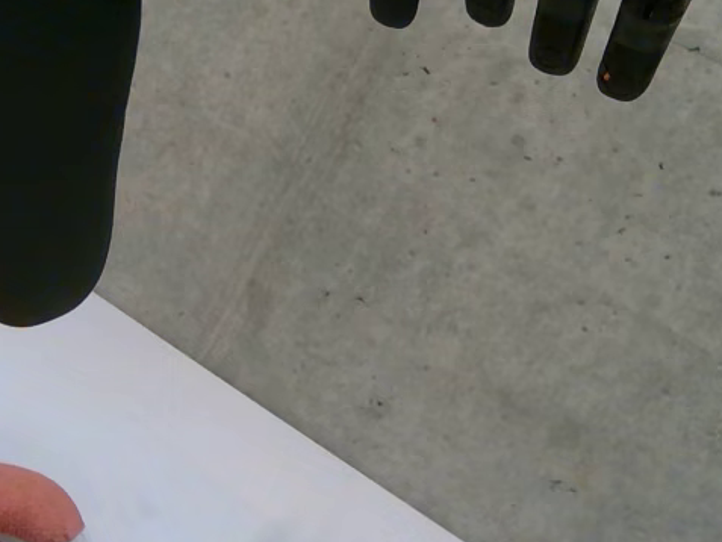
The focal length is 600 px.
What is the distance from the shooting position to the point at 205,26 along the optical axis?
27.79 inches

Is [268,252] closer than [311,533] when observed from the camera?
No

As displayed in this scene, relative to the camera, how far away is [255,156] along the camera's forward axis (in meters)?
0.697

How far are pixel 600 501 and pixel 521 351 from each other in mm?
171

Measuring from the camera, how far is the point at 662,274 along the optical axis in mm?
589

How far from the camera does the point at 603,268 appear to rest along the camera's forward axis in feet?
1.987

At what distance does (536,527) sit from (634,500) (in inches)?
4.09

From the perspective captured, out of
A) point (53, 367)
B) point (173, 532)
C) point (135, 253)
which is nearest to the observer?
point (173, 532)

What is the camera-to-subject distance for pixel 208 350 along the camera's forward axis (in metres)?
0.723

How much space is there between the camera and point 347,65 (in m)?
0.665

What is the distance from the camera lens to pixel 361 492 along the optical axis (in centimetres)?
64.2

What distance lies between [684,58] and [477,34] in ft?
0.688

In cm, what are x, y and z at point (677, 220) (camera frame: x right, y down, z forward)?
(31.6, -5.1, 58.4)

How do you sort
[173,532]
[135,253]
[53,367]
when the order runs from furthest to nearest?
[135,253]
[53,367]
[173,532]

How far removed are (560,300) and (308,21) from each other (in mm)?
420

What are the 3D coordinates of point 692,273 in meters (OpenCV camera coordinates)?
(0.328, 0.002, 0.581)

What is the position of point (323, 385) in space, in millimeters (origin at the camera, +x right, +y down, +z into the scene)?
(-43, 129, 689)

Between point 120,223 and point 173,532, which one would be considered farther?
point 120,223

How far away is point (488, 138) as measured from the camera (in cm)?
62.9

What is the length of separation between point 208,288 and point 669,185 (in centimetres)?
52.1

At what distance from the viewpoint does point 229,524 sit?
1.599ft

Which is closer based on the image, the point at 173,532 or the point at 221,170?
the point at 173,532

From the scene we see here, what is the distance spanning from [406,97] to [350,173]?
104 mm
